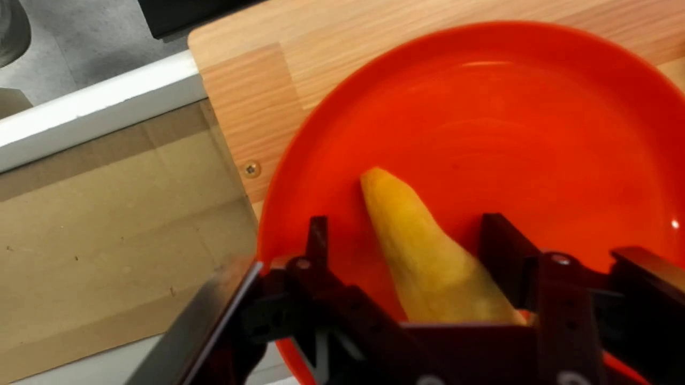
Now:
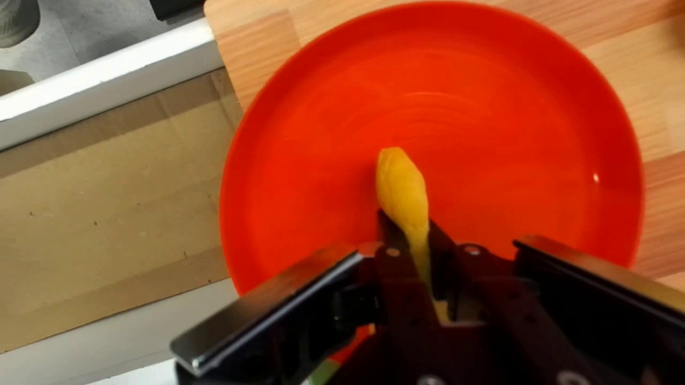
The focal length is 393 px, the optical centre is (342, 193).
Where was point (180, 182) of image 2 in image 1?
[166, 215]
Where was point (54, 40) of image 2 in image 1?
[49, 58]
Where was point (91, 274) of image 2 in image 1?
[71, 312]
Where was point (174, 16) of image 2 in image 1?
[170, 35]
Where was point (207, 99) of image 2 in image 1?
[196, 128]
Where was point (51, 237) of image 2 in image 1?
[28, 272]
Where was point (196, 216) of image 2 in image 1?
[184, 251]
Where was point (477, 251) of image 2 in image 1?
on the gripper
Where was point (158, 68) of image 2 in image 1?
[141, 101]
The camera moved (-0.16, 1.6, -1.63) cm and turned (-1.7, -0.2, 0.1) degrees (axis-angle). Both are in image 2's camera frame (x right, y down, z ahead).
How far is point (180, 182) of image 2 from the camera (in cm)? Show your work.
Match in image 1: (166, 215)
Lens distortion: small
With the camera's turn undone = (166, 215) rotated by (1.7, 0.2, -0.1) degrees = (168, 204)
Disparity in y = 204 - 182 = 22 px
Pixels from centre = 204 - 193 = 11 px
Depth = (focal length * move down - pixels from centre * move ahead) / disparity = (393 * 1.6 - 11 * (-1.63)) / 22 = (628.8 - (-17.93)) / 22 = 646.73 / 22 = 29.4 cm
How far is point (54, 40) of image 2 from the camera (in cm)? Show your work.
Match in image 1: (49, 58)
Lens distortion: small
With the camera's turn undone = (49, 58) rotated by (1.7, 0.2, -0.1) degrees = (48, 46)
Disparity in x = 48 - 54 = -6 px, too small to triangulate
Depth: about 75.0 cm
